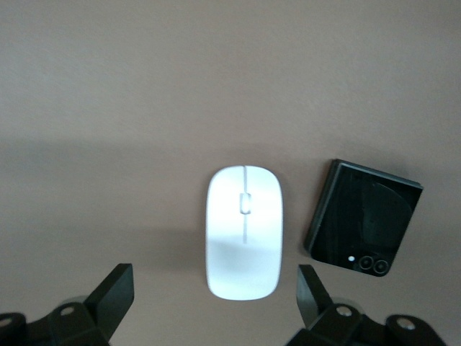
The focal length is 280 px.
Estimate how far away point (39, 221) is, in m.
0.226
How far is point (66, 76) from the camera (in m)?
0.211
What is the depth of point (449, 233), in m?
0.239
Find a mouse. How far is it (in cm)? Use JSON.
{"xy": [243, 198], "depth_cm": 20.7}
